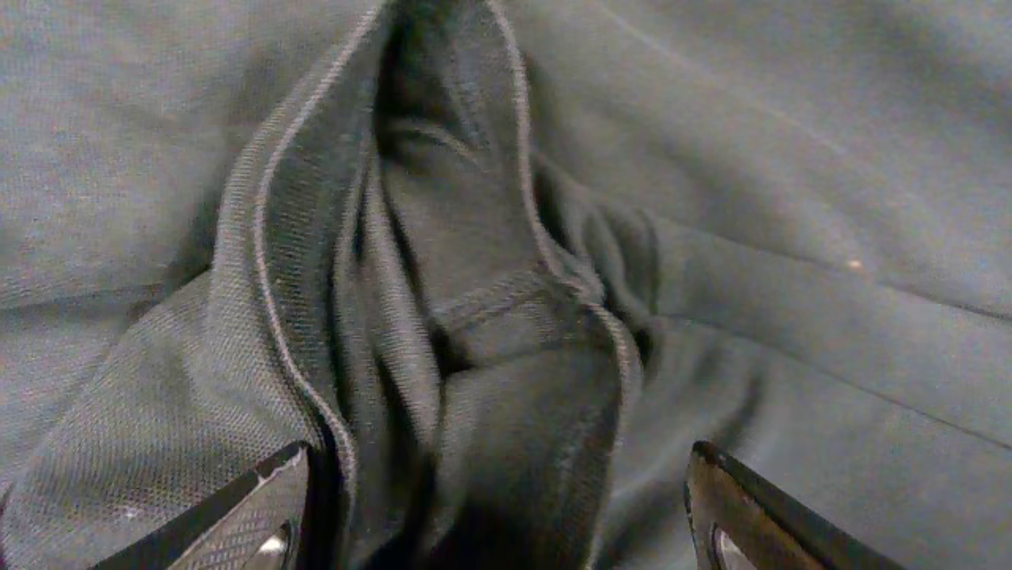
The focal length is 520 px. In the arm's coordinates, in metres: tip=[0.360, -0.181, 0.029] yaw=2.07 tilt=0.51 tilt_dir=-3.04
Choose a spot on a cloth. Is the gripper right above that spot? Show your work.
Cloth: pixel (459, 317)
Going straight down, the gripper lands at: (469, 415)
Error right in the picture ≈ -0.004 m
Error up in the picture ≈ 0.027 m
Picture right, in the arm's axes = (cos(yaw), sin(yaw)) = (cos(2.07), sin(2.07)) = (-0.479, 0.878)
Picture up, in the arm's axes = (-sin(yaw), cos(yaw)) = (-0.878, -0.479)
Move = error right × picture right + error up × picture up = -0.004 × (-0.479, 0.878) + 0.027 × (-0.878, -0.479) = (-0.022, -0.016) m
New position = tip + move = (0.360, -0.181) + (-0.022, -0.016) = (0.338, -0.197) m
Length of the move = √((-0.022)² + (-0.016)²) = 0.027 m
Lined up (within 0.02 m)? 0.027 ≥ 0.02, so no
